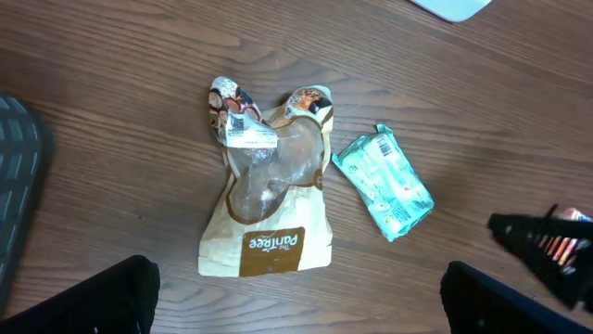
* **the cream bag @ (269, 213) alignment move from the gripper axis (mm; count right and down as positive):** (-30, 110)
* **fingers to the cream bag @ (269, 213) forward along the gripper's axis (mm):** 191
